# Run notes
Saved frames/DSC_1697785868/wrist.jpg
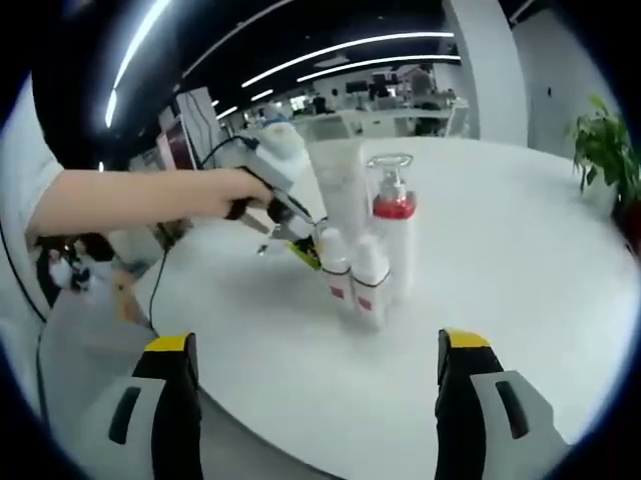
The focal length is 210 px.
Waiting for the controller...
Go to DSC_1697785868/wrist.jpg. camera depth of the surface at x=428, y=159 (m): 0.605
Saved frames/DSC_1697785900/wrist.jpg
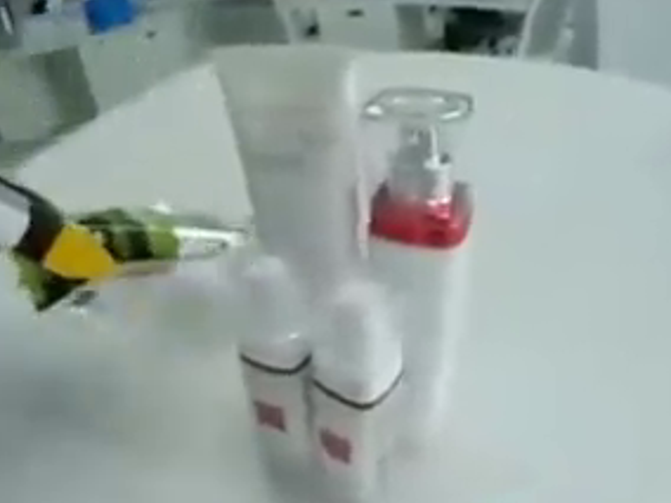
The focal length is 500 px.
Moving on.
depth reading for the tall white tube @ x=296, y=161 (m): 0.198
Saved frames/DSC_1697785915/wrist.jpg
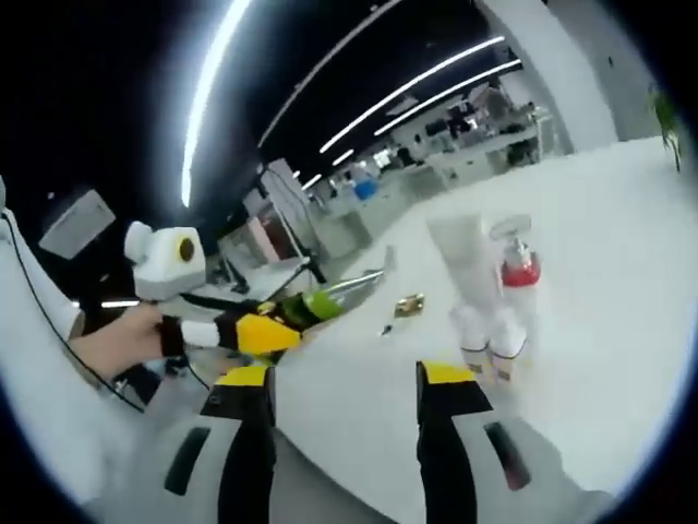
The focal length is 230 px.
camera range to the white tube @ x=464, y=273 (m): 0.203
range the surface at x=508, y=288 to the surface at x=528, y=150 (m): 3.151
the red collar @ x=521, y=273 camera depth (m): 0.152
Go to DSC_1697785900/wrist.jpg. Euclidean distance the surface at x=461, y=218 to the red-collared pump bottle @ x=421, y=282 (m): 0.029
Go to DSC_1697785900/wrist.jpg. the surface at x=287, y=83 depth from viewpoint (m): 0.184
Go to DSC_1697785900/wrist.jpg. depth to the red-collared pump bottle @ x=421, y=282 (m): 0.192
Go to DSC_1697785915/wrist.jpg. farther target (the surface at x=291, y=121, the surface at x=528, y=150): surface at x=291, y=121
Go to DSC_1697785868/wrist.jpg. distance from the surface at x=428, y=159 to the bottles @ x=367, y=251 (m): 0.623
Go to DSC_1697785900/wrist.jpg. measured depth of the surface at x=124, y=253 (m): 0.277
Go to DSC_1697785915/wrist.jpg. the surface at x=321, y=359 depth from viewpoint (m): 0.460
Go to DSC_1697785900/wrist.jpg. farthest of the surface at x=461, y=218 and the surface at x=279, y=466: surface at x=279, y=466
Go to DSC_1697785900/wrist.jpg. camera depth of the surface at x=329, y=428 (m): 0.186
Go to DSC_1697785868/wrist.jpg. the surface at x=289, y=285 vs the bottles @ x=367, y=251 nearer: bottles @ x=367, y=251
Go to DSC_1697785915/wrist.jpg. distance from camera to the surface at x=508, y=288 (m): 0.165
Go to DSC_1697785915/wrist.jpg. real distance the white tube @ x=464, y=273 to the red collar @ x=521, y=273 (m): 0.061
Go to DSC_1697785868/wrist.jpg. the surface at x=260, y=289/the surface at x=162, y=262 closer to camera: surface at x=260, y=289
